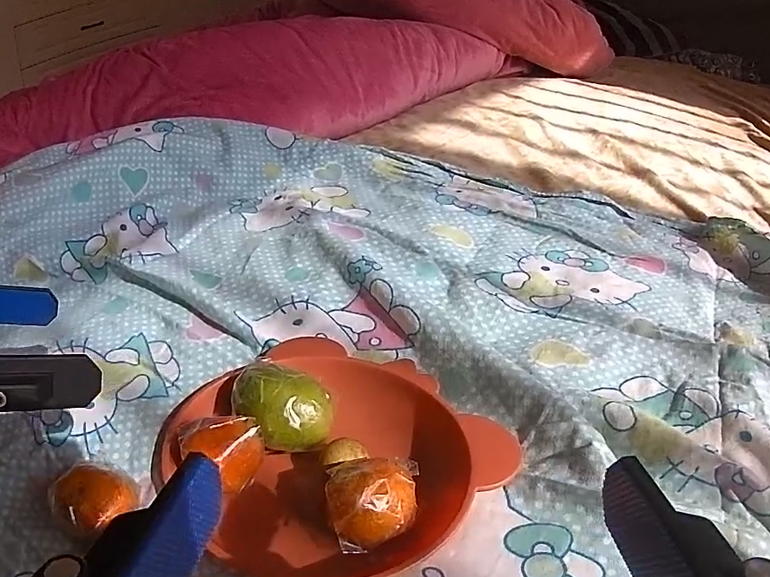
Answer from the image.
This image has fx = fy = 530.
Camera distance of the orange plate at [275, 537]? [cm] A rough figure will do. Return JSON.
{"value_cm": 22}

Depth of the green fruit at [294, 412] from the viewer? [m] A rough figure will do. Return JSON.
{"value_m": 0.25}

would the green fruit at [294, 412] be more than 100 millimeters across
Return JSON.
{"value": false}

